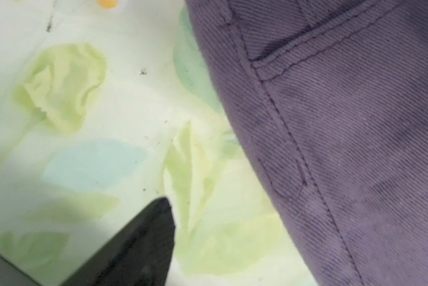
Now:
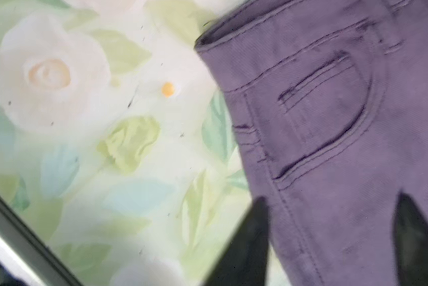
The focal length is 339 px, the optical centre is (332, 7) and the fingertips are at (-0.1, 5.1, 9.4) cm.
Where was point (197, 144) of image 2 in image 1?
[170, 85]
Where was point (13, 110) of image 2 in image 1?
out of view
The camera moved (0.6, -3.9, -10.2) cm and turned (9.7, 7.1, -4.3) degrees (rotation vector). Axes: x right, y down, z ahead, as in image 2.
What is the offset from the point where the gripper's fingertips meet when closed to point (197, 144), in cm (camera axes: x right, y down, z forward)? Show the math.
Same point in image 1: (170, 85)
Lens distortion: small
Corrected for the turn = (170, 85) rotated by (-9.7, -7.1, 4.3) degrees = (95, 141)
Disparity in x = 95 - 197 = -102 px
Pixels from centre = 95 - 332 = -237 px
Depth = (focal length × move right - pixels from centre × move ahead) / disparity = (339 × 0.6 - (-237) × (-10.2)) / (-102) = (203.4 - 2417.4) / (-102) = -2214 / (-102) = 21.7 cm
Right of the camera ≈ -8.7 cm
Down from the camera ≈ 8.2 cm
Offset = (right, down, depth) - fingertips = (-8.7, 8.2, 21.7) - (-0.1, 5.1, 9.4) = (-8.6, 3.1, 12.3) cm
Between the fingers? no
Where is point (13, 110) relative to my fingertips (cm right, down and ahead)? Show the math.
Same point in image 1: out of view, so can't triangulate
Depth ≈ 20.1 cm
Right of the camera ≈ -19.0 cm
Down from the camera ≈ 5.7 cm
Offset = (right, down, depth) - fingertips = (-19.0, 5.7, 20.1) - (-0.1, 5.1, 9.4) = (-18.9, 0.6, 10.7) cm
Between the fingers? no
